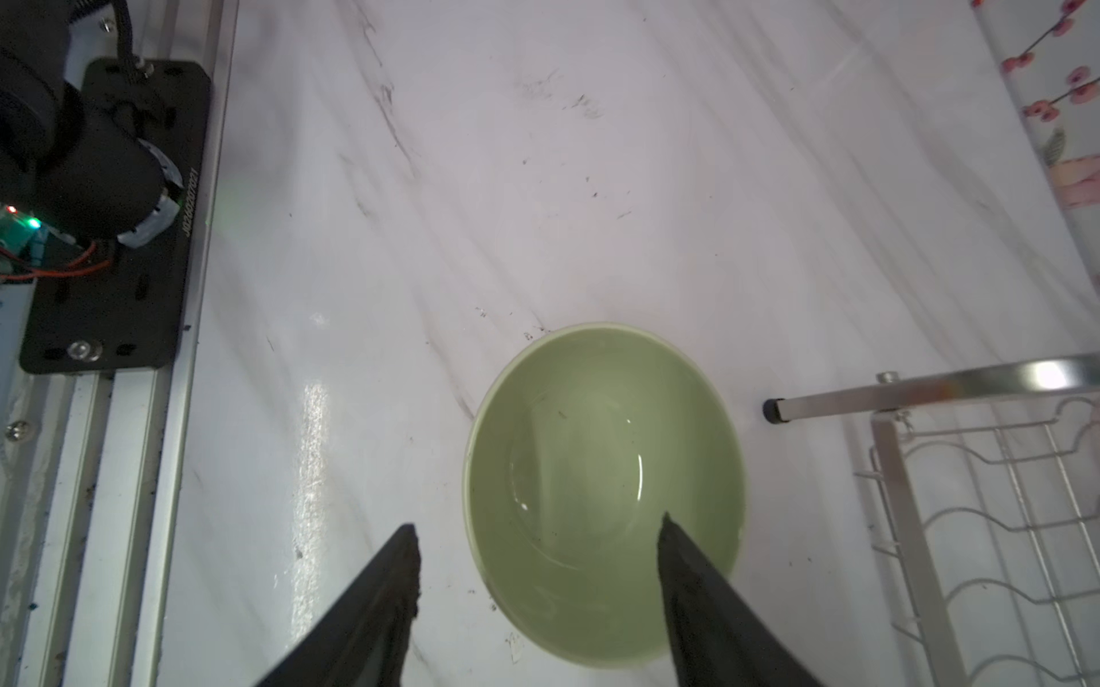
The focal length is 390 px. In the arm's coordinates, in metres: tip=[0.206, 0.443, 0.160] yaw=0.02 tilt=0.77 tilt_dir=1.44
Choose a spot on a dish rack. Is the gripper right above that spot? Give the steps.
Dish rack: at (983, 470)
Where the gripper would land: (497, 487)
Offset right in the image ≈ 0.348 m
Offset up in the image ≈ 0.003 m
Image right, in the arm's axes = (cos(yaw), sin(yaw)) = (cos(0.02), sin(0.02)) = (1.000, 0.020)
Image up, in the arm's axes = (-sin(yaw), cos(yaw)) = (-0.020, 1.000)
Move = offset right · image right + offset up · image up = 0.348 · (1.000, 0.020) + 0.003 · (-0.020, 1.000) = (0.348, 0.010) m
Target = tip + move = (0.206, 0.443) + (0.348, 0.010) = (0.554, 0.453) m
Length of the move = √(0.348² + 0.010²) = 0.348 m
Lined up (within 0.02 m)? 0.348 ≥ 0.02, so no
